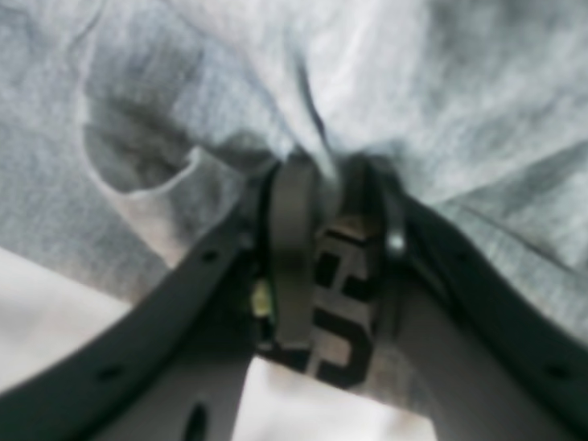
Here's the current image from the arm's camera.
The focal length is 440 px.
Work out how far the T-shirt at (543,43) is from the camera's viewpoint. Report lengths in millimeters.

I'd estimate 91 millimeters.

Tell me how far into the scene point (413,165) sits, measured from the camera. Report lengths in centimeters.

Approximately 10.5 centimeters.

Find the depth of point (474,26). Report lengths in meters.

Depth: 0.094 meters.

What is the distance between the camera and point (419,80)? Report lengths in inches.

3.9 inches, roughly.

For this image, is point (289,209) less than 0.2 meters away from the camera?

yes

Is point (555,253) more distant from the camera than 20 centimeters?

no

